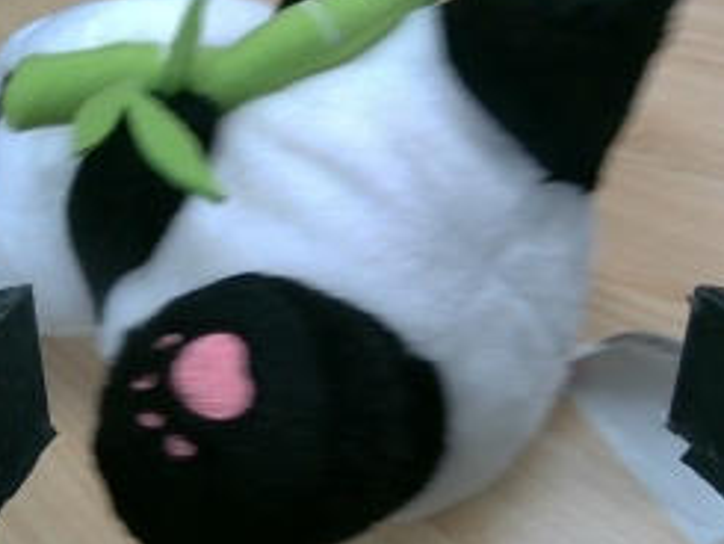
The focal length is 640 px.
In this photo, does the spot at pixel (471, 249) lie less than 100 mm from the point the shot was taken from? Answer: no
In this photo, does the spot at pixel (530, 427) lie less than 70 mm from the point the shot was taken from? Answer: no
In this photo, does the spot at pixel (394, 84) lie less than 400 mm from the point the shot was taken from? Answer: yes
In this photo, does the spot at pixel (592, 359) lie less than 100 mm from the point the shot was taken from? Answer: no
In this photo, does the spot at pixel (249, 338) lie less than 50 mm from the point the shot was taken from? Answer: no
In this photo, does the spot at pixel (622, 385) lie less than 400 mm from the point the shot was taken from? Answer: yes
